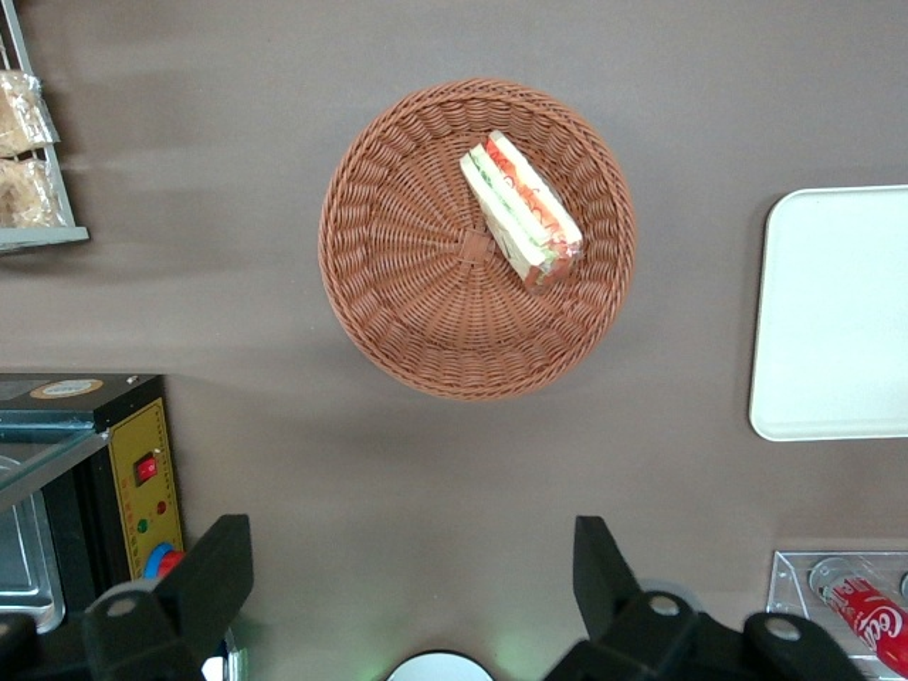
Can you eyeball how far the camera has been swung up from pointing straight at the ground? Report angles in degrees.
13°
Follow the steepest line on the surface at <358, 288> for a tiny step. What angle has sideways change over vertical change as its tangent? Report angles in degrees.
34°
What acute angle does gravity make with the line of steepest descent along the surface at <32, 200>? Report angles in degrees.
76°
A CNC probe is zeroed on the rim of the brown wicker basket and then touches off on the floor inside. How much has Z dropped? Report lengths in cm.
4.4 cm
